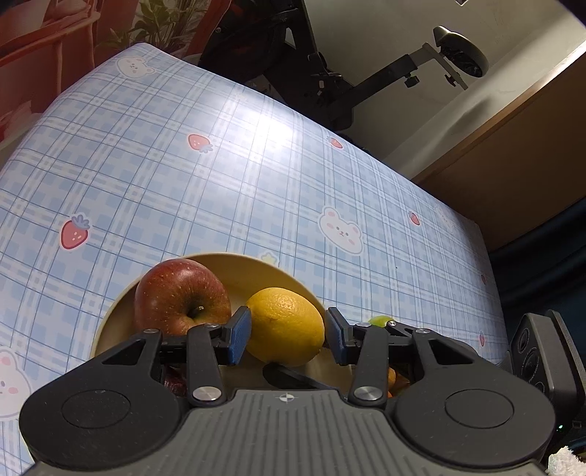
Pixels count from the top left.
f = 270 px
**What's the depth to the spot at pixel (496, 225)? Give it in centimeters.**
I'd say 60.8 cm.

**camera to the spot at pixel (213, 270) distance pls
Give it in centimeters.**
The camera is 18.9 cm from the spot at pixel (213, 270).

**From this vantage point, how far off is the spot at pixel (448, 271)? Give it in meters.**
Close to 0.413 m.

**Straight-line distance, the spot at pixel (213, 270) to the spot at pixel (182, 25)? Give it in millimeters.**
The distance is about 854 mm.

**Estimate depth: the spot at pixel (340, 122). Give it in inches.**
Close to 38.1 in.

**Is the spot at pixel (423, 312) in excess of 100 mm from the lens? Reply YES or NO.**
YES.

